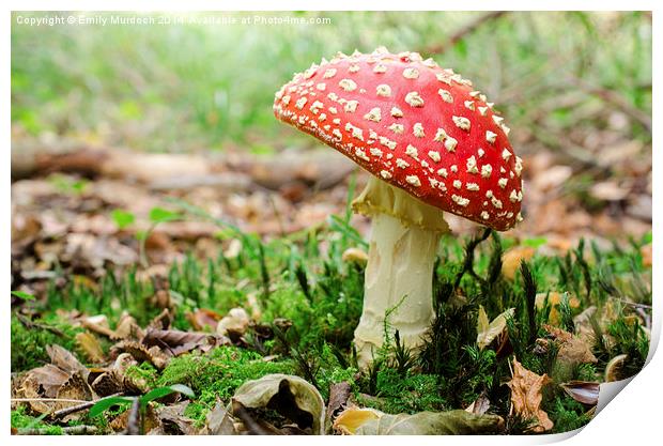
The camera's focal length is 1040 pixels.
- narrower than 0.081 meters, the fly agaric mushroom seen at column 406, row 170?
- No
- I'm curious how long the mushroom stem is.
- 0.071 meters
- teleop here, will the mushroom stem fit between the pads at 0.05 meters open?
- Yes
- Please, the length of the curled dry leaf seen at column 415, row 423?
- 0.061 meters
